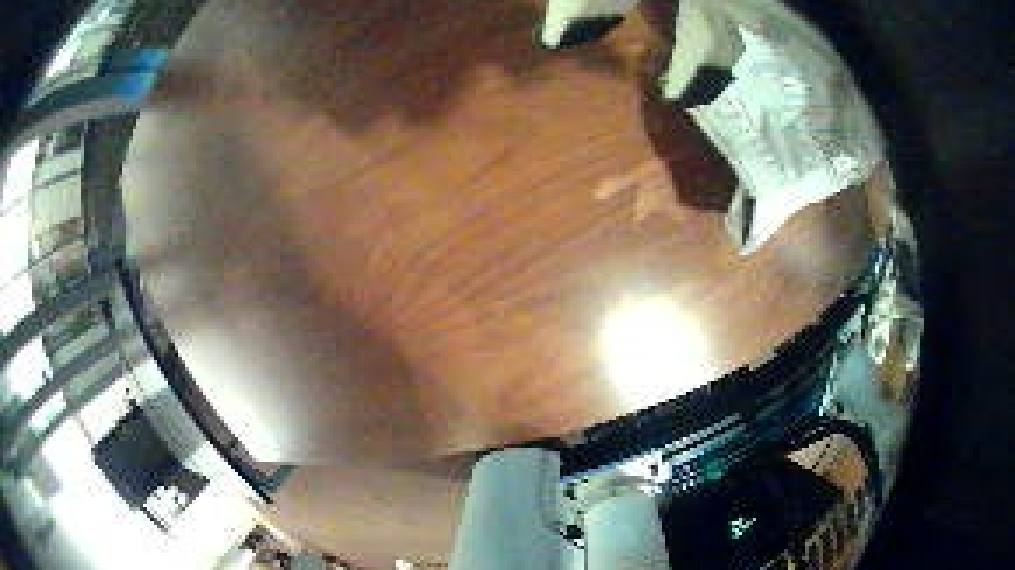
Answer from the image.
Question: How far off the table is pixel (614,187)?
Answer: about 0.0 centimetres

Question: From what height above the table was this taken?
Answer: about 14.6 centimetres

